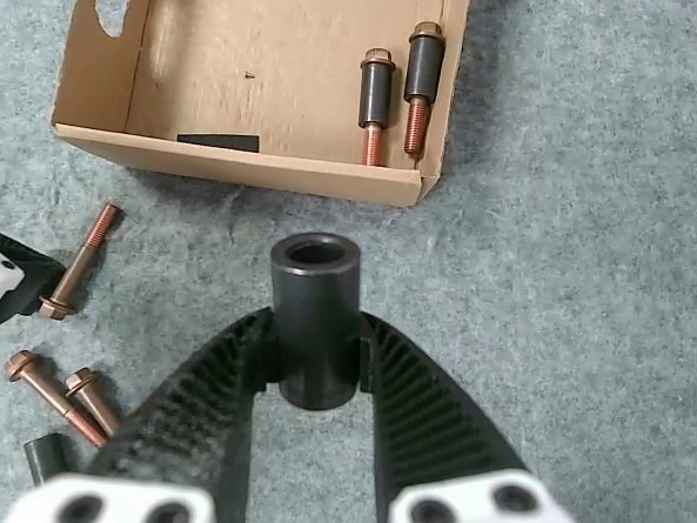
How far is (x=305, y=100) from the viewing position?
32.5 cm

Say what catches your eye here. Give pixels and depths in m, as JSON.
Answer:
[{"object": "dark sleeve", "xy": [317, 309], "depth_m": 0.120}]

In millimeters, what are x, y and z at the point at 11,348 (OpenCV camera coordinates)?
(-207, 53, 331)

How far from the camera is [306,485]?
12.16 inches

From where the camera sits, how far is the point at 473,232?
0.311 m

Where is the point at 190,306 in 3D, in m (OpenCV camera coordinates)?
(-0.095, 0.027, 0.322)

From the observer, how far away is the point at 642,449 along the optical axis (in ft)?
0.976

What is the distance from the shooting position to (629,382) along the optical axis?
300mm

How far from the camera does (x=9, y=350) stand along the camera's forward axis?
0.331 meters

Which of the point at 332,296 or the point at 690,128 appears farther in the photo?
the point at 690,128

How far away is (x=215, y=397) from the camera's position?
102mm

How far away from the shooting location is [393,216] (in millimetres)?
315

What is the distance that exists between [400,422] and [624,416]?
0.253 m

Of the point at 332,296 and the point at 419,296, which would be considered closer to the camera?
the point at 332,296

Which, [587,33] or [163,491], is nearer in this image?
[163,491]

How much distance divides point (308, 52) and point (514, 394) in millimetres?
237

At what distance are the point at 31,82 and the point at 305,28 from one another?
17.9cm

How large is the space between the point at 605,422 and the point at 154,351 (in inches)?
10.35
